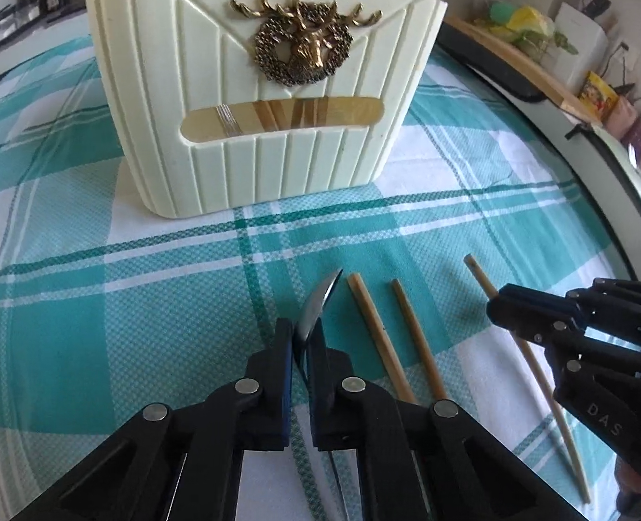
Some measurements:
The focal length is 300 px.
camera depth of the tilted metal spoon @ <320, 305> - 119 mm.
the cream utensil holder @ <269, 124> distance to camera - 119 mm.
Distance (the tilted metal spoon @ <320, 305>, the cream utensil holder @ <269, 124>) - 81 mm.
